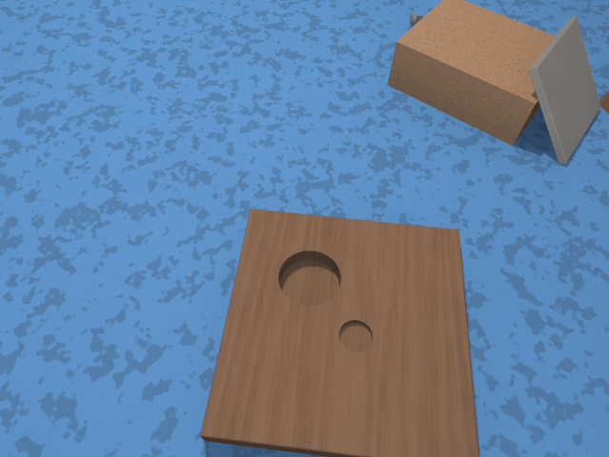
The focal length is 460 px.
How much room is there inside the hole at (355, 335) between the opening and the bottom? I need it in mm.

Approximately 4 millimeters

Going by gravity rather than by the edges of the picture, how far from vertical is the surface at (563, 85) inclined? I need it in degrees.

Approximately 40°

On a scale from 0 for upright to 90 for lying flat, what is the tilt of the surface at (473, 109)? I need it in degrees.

Approximately 0°

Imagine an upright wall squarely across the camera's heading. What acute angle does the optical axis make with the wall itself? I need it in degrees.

Approximately 34°

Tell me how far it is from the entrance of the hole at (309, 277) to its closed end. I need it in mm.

Approximately 11 millimeters

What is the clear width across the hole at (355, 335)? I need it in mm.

Approximately 17 millimeters

